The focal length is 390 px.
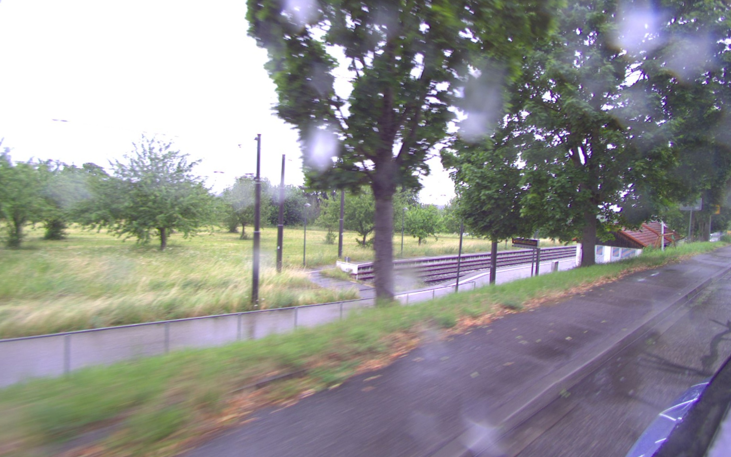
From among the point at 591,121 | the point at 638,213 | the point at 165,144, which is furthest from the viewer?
the point at 165,144

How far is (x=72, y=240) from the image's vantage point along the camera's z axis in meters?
37.0

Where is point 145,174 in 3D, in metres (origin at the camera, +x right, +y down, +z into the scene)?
(-13.81, -3.26, 24.21)

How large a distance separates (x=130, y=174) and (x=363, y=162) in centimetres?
2151

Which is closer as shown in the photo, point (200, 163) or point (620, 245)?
point (200, 163)

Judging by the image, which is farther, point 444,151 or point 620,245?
point 620,245

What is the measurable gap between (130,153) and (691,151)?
3001 centimetres

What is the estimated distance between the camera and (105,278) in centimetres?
1816

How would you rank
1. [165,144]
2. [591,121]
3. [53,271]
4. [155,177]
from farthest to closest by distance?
[165,144]
[155,177]
[53,271]
[591,121]

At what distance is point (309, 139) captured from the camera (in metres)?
6.35

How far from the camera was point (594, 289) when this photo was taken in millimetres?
7564

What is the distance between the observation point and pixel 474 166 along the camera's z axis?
43.4 ft

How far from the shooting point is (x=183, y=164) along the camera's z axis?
26.0 m

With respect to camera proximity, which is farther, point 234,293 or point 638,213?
point 234,293

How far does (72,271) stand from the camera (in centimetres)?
1825

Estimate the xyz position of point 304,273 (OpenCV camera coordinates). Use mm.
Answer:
(-3571, 2527, 22963)

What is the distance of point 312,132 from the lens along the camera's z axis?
6315 mm

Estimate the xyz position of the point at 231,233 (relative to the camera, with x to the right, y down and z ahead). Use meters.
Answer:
(-20.50, 0.67, 59.32)

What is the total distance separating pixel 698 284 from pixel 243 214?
150 ft

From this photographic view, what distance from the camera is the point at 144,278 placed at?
1877cm

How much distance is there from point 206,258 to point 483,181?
60.3 ft

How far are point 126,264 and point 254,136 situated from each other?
10.3m

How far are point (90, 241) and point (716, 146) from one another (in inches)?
1745
